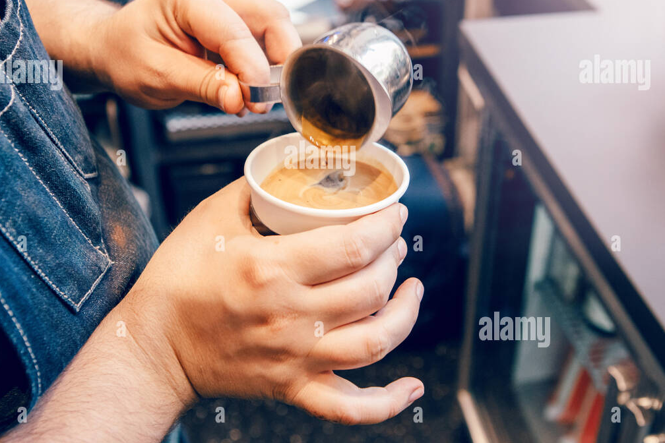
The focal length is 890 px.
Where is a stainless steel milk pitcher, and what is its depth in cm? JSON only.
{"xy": [342, 84], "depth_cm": 46.2}
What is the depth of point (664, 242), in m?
0.556
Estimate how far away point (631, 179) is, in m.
0.613
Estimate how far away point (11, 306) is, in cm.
39.7
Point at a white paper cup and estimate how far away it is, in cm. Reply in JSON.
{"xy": [311, 216], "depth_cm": 42.8}
